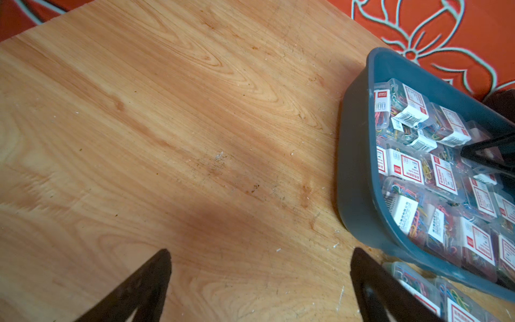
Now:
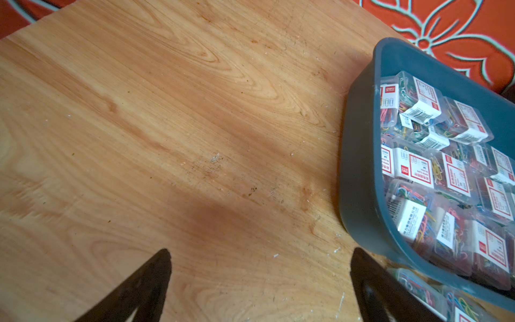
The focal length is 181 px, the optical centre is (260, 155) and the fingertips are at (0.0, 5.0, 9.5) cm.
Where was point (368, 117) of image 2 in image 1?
[364, 118]
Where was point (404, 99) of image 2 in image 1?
[395, 104]
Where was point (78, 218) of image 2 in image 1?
[86, 212]
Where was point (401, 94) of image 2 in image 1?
[392, 99]
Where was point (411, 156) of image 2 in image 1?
[403, 156]
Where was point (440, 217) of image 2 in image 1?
[431, 213]
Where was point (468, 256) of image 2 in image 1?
[457, 250]
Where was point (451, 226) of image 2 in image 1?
[441, 222]
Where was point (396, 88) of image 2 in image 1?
[388, 94]
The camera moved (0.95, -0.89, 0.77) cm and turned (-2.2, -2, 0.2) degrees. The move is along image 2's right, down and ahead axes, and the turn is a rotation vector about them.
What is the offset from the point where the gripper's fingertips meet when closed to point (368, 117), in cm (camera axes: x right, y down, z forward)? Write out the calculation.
Same point in image 1: (364, 118)
Lens distortion: small
Without the rotation = (364, 118) rotated by (2.2, 2, -0.2) degrees = (373, 109)
Shift in y = 109 - 117 = -8 px, too small to triangulate
Depth ≈ 18.3 cm
Right of the camera ≈ 11.0 cm
Down from the camera ≈ -3.7 cm
Offset = (right, down, depth) - fingertips = (11.0, -3.7, 18.3) - (0.0, 5.0, 9.5) = (11.0, -8.7, 8.8) cm
Is that point where the fingertips would close? no
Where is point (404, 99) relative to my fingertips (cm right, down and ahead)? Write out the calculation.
Same point in image 1: (395, 104)
Lens distortion: small
Without the rotation = (395, 104) rotated by (2.2, 2, -0.2) degrees = (407, 94)
Shift in y = 94 - 99 = -5 px, too small to triangulate
Depth ≈ 23.4 cm
Right of the camera ≈ 18.8 cm
Down from the camera ≈ -6.9 cm
Offset = (right, down, depth) - fingertips = (18.8, -6.9, 23.4) - (0.0, 5.0, 9.5) = (18.8, -11.9, 13.9) cm
Is that point where the fingertips would close? no
